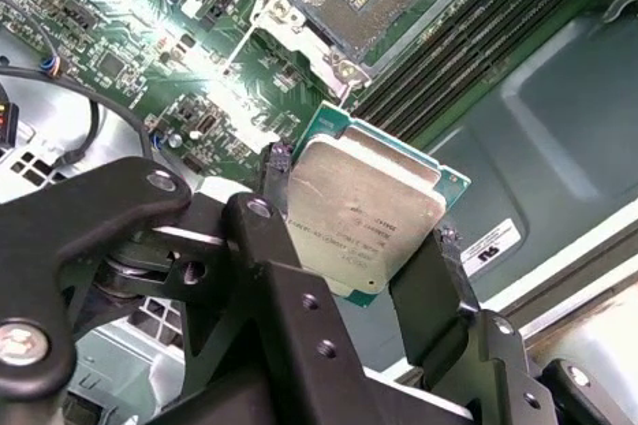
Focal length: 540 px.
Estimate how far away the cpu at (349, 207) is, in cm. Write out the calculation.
Physical size ≈ 4.1 cm
Edge pixels: (288, 175), (419, 245)
Size in pixels = sqrt((419 - 288)^2 + (245 - 175)^2) = 149 px
Depth = focal length * physical size / size in pixels = 540 * 4.1 / 149 = 14.9 cm
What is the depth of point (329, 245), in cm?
15.1
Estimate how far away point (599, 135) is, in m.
0.218
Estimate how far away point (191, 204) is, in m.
0.117
